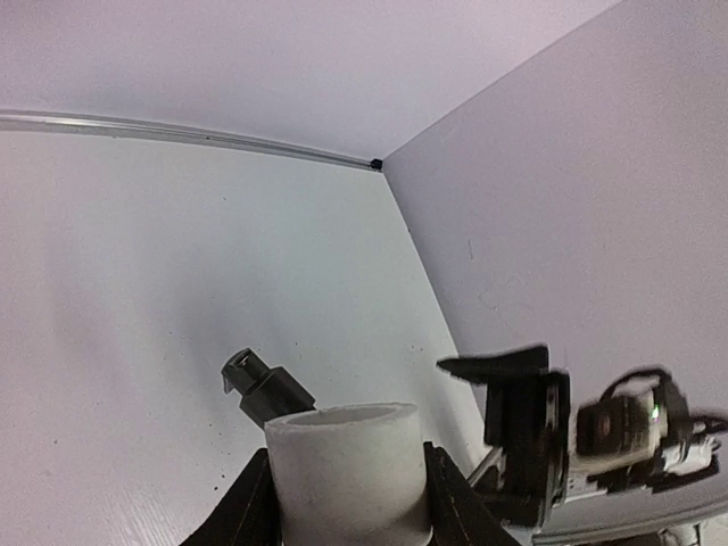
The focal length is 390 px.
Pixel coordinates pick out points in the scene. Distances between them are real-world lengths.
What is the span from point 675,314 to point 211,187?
2.780ft

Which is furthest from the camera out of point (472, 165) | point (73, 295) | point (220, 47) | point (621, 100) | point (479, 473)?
point (472, 165)

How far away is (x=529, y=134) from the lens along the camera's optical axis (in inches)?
28.65

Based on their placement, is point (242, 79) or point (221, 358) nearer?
point (221, 358)

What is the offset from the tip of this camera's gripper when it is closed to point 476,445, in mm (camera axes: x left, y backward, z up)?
(-259, -648, -331)

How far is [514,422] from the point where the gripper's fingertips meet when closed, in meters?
0.215

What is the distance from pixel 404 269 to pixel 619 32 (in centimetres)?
70.1

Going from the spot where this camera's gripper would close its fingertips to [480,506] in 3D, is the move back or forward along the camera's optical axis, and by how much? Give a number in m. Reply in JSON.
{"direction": "back", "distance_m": 0.030}

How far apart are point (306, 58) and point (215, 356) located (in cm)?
44.5

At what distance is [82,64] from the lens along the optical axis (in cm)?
35.8

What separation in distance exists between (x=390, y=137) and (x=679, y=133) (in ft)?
2.075

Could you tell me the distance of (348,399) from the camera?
0.560 m

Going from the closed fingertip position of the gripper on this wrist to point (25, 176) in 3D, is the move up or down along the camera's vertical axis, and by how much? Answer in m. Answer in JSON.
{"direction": "up", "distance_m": 0.158}

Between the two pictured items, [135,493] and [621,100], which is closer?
[135,493]

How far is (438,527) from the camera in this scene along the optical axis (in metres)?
0.072

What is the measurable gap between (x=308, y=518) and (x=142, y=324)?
396mm

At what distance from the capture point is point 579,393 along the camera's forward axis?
2.253 ft

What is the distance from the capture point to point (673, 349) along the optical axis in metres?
0.558

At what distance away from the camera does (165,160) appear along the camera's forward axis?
498 millimetres

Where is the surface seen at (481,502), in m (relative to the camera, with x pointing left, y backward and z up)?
(-0.025, -0.065, -0.047)

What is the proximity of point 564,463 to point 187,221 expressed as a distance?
1.646 ft

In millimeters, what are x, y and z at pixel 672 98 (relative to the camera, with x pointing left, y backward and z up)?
(-610, -519, 321)

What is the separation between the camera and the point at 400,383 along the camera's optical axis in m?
0.656

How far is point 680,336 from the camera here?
54.9cm

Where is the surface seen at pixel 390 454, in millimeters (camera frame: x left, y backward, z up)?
(-7, -71, -38)

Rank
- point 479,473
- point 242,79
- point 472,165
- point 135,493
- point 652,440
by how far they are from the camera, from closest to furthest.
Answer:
1. point 652,440
2. point 135,493
3. point 242,79
4. point 479,473
5. point 472,165

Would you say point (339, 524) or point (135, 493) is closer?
point (339, 524)
